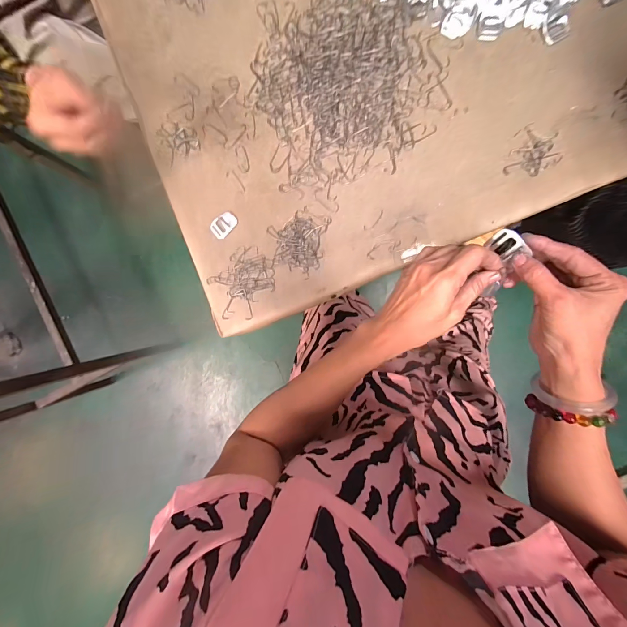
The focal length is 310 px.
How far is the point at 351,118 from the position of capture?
17.08 inches

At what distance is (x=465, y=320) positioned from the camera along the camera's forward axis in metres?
0.750

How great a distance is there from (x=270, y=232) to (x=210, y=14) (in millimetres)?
330

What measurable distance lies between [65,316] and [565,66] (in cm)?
176.7

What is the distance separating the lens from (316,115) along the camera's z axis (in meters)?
0.440

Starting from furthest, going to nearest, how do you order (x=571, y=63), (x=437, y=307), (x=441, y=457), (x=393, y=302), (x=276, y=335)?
(x=276, y=335)
(x=571, y=63)
(x=441, y=457)
(x=393, y=302)
(x=437, y=307)

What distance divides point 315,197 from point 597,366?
365 millimetres

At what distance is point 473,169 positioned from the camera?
1.373 feet

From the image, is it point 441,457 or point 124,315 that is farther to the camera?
point 124,315

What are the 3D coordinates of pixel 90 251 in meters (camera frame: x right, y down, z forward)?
(-0.961, -0.269, 1.348)

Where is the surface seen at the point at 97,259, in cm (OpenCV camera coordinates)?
(-93.1, -23.5, 135.2)

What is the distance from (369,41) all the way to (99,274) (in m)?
1.383

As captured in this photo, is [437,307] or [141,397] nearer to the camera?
[437,307]

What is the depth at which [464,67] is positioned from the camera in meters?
0.413

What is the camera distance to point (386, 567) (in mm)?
191

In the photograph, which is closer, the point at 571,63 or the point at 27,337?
the point at 571,63

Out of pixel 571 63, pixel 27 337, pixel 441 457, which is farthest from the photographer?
pixel 27 337

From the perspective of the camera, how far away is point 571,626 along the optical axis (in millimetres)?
190

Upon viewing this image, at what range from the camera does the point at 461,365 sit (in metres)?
0.597

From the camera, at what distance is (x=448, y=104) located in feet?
1.368

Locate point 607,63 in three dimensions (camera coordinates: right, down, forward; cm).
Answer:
(36.8, -31.2, 39.1)

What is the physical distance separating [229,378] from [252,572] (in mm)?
1172

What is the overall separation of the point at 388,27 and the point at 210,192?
12.99 inches
